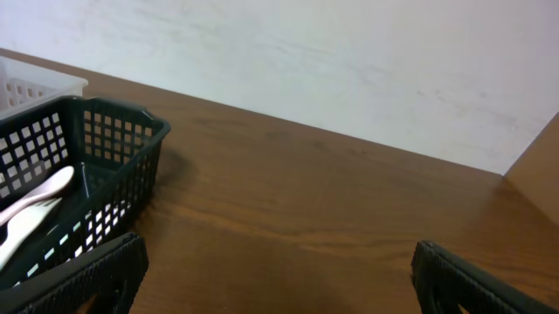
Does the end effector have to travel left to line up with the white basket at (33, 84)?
yes
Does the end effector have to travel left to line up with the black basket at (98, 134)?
yes
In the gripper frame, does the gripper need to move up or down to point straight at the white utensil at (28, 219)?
You'd move down.
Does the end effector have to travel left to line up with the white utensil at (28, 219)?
yes
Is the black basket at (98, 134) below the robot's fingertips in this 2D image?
No.
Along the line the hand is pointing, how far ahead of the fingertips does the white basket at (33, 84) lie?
About 275 millimeters, forward only.
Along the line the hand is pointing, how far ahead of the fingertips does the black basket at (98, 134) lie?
About 236 millimeters, forward only.
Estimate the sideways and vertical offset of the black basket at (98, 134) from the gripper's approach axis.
It's 211 millimeters left and 43 millimeters down in the gripper's frame.
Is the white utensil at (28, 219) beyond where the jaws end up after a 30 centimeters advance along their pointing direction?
no
